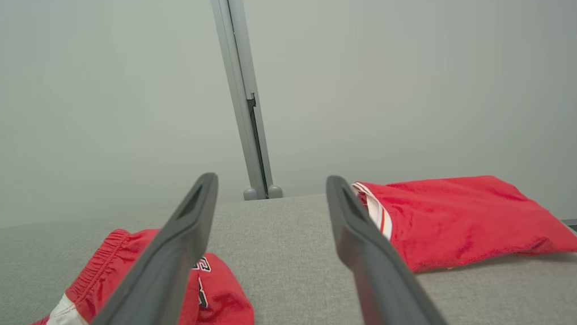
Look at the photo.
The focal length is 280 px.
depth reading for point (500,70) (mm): 621
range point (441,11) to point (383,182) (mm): 407
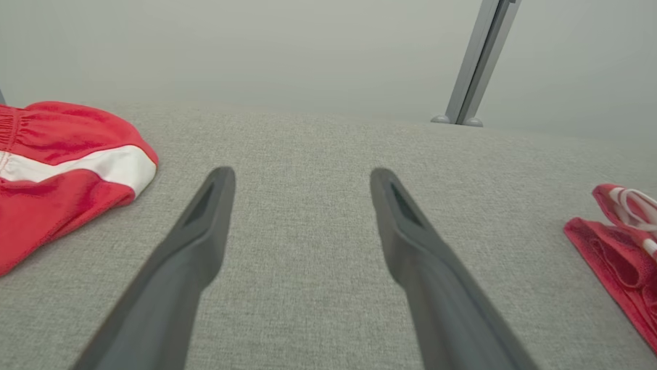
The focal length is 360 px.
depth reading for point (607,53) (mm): 647
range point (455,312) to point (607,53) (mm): 814
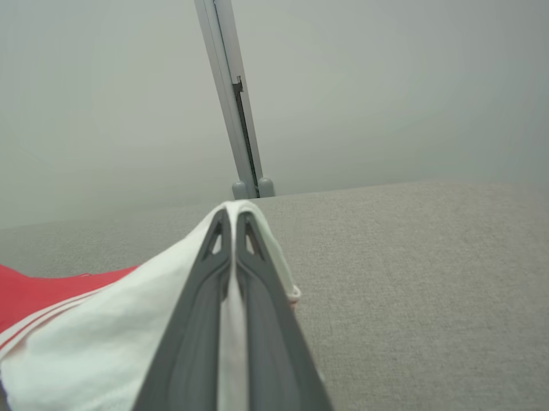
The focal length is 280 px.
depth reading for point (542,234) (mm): 319
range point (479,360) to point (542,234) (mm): 182
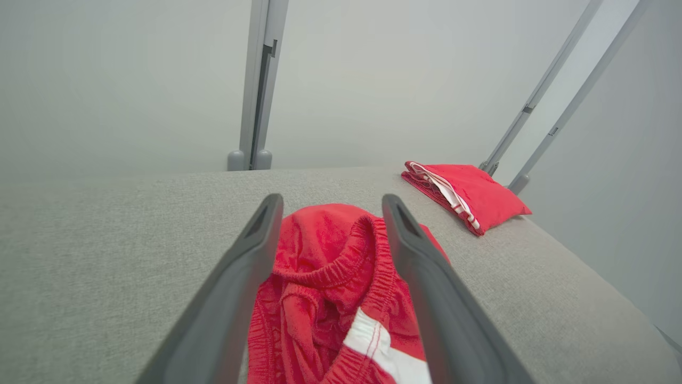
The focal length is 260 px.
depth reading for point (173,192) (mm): 303
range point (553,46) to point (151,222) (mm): 1298
